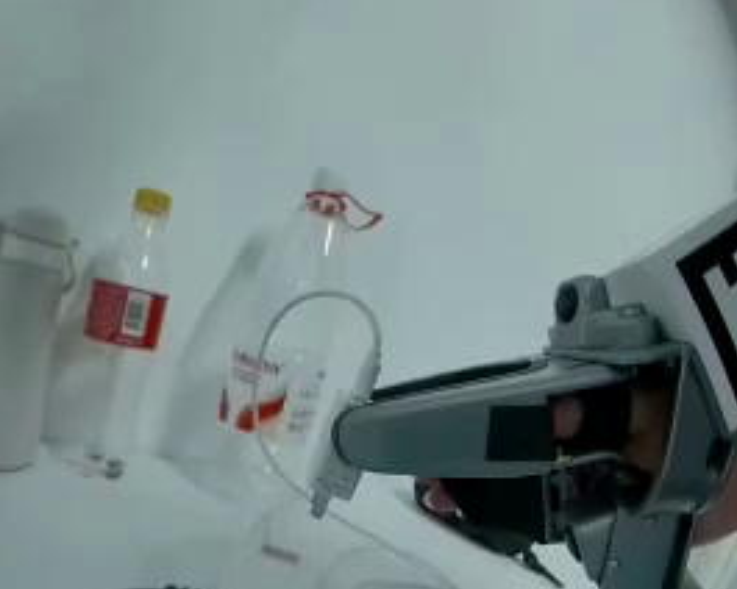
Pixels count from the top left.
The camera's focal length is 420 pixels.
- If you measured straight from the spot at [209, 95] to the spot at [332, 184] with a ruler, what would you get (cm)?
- about 13.3 cm
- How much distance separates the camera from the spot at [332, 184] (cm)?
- about 39.6 cm
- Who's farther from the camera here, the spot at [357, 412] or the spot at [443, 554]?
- the spot at [443, 554]
